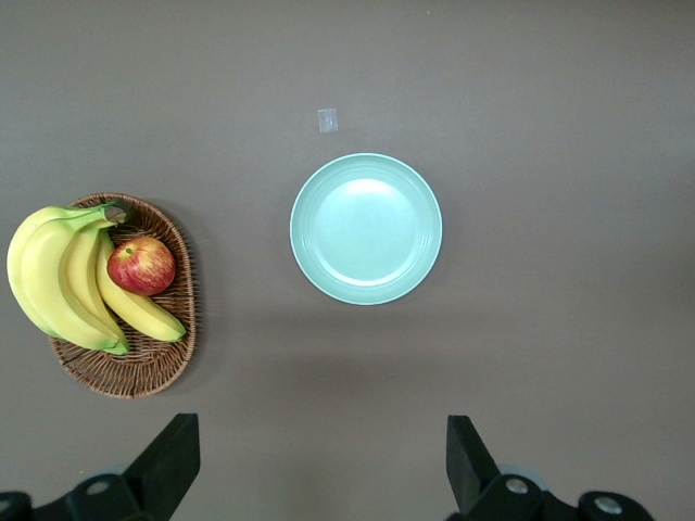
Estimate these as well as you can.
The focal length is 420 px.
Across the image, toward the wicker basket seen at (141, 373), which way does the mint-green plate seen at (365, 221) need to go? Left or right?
Left
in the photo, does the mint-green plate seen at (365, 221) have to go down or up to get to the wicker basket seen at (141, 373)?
Down
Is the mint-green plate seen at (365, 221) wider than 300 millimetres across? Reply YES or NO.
NO
